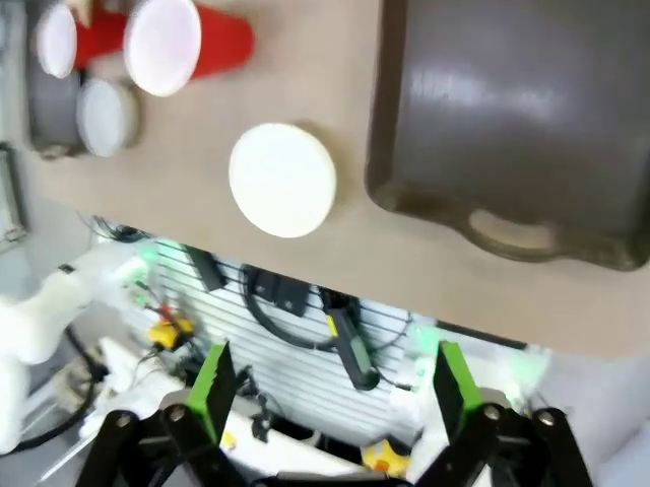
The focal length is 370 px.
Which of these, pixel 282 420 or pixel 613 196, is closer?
pixel 613 196

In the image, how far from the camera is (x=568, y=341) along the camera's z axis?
0.339 m

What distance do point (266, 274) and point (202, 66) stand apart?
42.6cm

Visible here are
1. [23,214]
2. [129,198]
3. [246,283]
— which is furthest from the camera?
[23,214]

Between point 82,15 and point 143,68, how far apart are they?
0.170 m

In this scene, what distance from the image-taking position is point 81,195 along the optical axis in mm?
608

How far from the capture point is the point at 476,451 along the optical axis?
83 millimetres

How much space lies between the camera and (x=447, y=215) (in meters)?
0.324

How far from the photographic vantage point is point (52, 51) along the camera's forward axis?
1.125 ft

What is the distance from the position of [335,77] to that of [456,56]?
11.9cm

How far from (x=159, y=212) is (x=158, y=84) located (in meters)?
0.265

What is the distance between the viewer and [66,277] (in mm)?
662

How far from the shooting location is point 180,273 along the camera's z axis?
0.793 metres

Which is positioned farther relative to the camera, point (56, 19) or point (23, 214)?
point (23, 214)

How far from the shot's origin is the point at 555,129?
0.263 meters

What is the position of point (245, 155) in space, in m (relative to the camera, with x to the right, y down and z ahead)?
(-0.080, -0.095, 0.352)

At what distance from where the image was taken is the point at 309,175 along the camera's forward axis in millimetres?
331

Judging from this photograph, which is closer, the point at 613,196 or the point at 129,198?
the point at 613,196

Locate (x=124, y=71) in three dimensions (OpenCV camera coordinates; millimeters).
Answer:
(-297, -265, 440)

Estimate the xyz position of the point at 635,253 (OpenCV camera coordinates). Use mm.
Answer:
(290, 2, 258)

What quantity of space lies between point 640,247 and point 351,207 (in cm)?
30.0

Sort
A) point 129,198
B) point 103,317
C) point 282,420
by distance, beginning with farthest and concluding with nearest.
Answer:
point 103,317 > point 282,420 > point 129,198

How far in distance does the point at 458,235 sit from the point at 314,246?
16.4 cm
